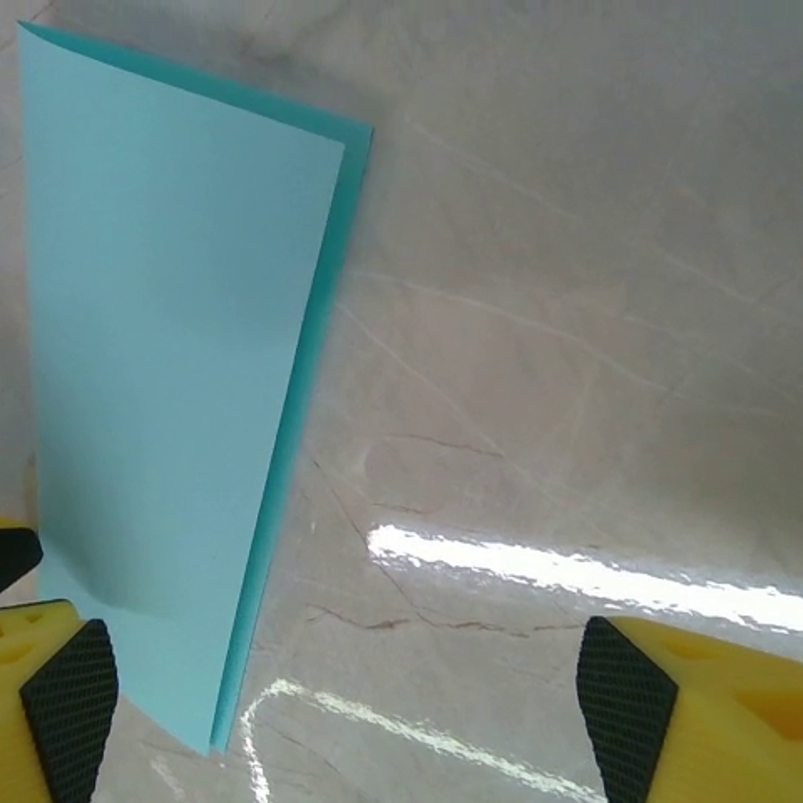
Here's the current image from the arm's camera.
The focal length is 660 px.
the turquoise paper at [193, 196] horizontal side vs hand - left
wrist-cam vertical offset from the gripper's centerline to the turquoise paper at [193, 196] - up: 49mm
